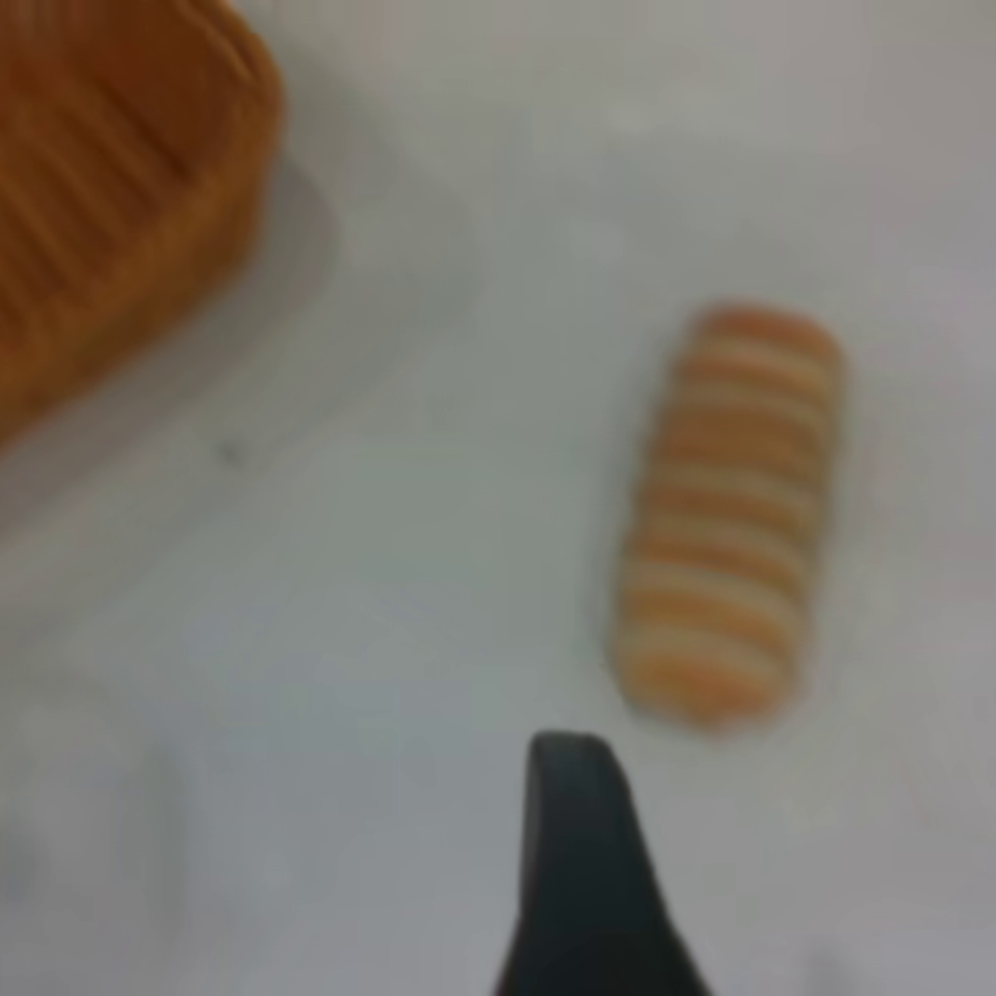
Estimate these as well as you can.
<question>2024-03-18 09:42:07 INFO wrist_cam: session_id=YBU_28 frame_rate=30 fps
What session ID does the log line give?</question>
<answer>YBU_28</answer>
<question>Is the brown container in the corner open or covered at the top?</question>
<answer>Open at the top</answer>
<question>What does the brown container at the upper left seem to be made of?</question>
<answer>Woven wicker, or something that looks like it</answer>
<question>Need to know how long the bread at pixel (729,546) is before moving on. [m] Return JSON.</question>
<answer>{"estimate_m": 0.14}</answer>
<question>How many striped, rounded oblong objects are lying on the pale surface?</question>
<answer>There is one striped oblong object on the surface.</answer>
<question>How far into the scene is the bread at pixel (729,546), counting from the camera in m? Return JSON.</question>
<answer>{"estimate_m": 0.39}</answer>
